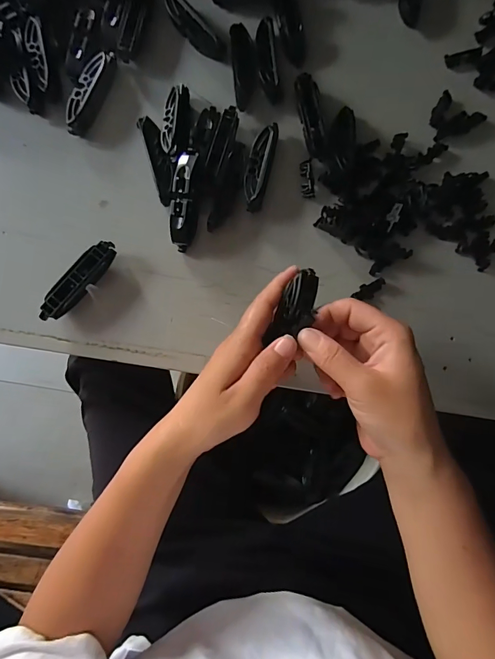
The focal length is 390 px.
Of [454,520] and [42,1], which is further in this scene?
[42,1]

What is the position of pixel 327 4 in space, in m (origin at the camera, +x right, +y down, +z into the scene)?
(0.075, -0.308, 0.368)

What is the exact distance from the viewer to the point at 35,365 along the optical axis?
2.999 feet

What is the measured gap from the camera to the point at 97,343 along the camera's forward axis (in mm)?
332

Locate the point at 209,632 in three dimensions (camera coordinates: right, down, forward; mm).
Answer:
(-31, 249, 320)

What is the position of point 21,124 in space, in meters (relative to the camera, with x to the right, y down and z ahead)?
(-0.203, -0.185, 0.351)

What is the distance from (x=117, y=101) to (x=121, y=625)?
17.31 inches

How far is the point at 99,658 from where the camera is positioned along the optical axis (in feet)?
0.870

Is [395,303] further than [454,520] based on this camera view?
Yes

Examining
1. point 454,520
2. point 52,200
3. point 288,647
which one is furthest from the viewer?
point 52,200

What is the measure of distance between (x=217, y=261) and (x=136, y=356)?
10.7cm

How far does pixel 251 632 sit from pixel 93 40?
0.524 m

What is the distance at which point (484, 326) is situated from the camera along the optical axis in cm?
33.4

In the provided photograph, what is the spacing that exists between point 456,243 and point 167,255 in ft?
0.830

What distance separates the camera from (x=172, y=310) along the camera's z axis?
0.337 metres

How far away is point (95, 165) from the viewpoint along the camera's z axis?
1.152ft

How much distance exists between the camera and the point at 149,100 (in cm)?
36.3

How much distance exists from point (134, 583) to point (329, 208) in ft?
1.127

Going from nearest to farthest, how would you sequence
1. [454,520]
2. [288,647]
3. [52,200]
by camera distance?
[454,520] → [288,647] → [52,200]

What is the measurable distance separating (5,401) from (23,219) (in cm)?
71.0

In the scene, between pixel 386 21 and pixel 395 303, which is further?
pixel 386 21

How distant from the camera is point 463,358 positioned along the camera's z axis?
13.12 inches

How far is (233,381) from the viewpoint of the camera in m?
0.257
